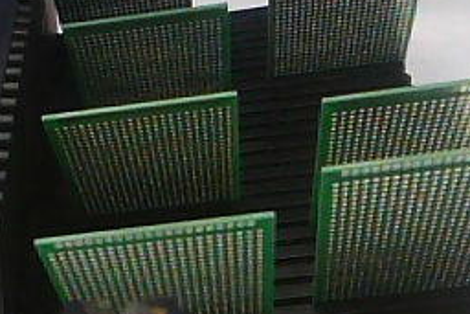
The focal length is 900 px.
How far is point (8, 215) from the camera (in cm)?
24.3
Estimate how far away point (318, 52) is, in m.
0.396
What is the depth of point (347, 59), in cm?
40.2
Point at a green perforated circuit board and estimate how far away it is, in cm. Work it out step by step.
Position in the image: (210, 263)
Edge pixels: (59, 293), (275, 269)
Size in pixels = √((275 - 59)² + (293 - 269)²) = 217 px
Physical size ≈ 6.1 cm
Depth = focal length × physical size / size in pixels = 900 × 6.1 / 217 = 25.3 cm
